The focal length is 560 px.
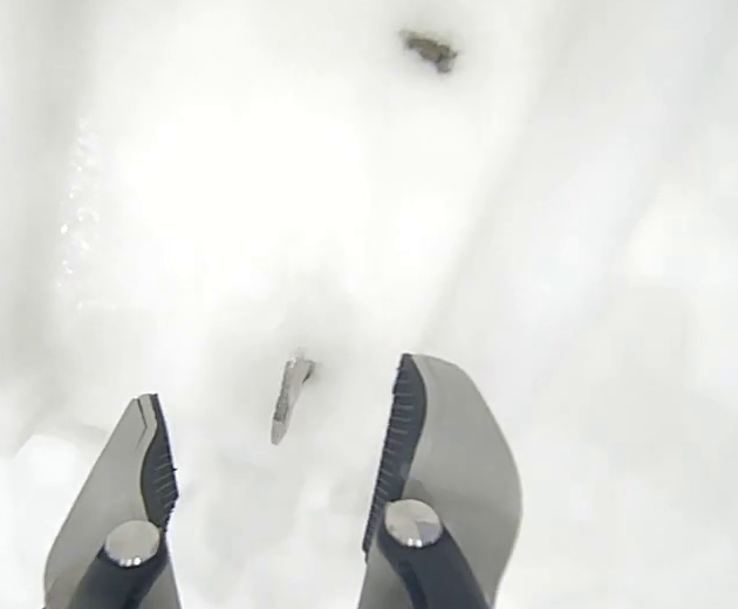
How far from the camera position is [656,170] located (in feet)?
0.58

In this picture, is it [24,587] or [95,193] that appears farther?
[24,587]

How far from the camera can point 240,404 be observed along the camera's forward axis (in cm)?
18.5

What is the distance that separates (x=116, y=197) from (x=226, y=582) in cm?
15.7

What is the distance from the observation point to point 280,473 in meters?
0.20

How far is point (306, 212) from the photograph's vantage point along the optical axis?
16.6 cm

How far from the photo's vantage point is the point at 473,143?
16.7 cm

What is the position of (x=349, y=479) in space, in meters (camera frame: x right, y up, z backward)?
(-0.009, -0.066, -0.206)

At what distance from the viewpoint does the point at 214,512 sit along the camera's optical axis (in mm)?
204

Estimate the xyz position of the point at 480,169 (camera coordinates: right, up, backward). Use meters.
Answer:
(0.029, 0.037, -0.169)

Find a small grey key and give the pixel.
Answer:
(291, 396)

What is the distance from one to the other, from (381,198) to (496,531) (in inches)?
4.02

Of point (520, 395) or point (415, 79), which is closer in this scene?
point (415, 79)

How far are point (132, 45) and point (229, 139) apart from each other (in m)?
0.03

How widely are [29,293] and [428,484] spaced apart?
0.14 m

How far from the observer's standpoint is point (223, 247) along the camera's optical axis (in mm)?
166

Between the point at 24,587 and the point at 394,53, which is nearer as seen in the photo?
the point at 394,53

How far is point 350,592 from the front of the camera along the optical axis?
226 millimetres
